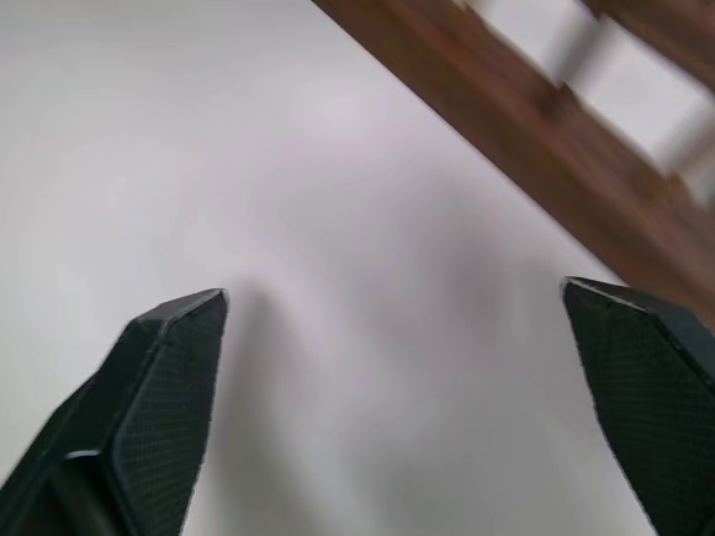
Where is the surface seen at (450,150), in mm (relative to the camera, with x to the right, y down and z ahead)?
(29, -36, 152)

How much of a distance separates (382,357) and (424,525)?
0.037 meters

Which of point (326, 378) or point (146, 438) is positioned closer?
point (146, 438)

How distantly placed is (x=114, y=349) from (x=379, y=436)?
0.063 metres

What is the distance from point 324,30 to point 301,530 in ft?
0.514

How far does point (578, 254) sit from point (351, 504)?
3.56 inches

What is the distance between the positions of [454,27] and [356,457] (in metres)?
0.126

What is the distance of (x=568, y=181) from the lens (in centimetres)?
13.2

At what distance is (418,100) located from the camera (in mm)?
161

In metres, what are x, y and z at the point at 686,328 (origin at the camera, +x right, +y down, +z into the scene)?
(0.047, 0.009, 0.069)

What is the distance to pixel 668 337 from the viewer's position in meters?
0.068

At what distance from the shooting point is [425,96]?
152 millimetres

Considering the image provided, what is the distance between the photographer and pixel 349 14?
0.160 metres

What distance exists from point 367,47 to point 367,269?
0.082 metres

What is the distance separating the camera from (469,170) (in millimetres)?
149

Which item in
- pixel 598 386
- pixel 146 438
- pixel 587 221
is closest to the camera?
pixel 146 438

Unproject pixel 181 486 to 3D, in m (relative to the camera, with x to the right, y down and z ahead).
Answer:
(-0.027, 0.033, 0.073)

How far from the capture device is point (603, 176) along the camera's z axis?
0.129m

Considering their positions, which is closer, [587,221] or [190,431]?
[190,431]

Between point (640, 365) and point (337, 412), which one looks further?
point (337, 412)

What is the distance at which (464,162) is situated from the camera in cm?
15.0

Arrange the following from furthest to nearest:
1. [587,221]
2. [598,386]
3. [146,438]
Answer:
1. [587,221]
2. [598,386]
3. [146,438]

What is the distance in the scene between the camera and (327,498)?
101mm
